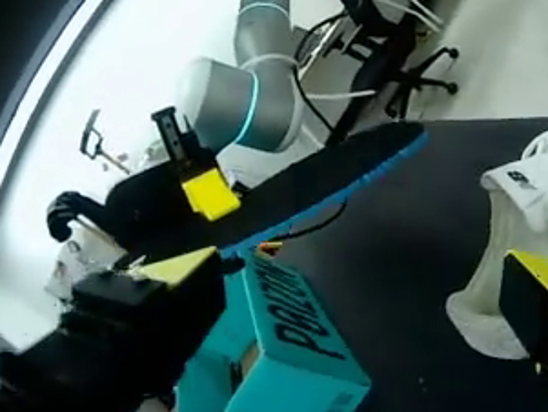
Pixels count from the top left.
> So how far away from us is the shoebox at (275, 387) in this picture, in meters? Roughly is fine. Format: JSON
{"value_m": 0.4}
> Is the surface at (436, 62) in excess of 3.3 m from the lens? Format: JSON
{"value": false}
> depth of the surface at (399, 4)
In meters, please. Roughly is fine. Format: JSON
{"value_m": 2.9}
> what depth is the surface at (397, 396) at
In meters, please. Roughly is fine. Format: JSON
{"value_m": 0.4}
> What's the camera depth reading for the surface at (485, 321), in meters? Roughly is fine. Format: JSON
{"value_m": 0.2}
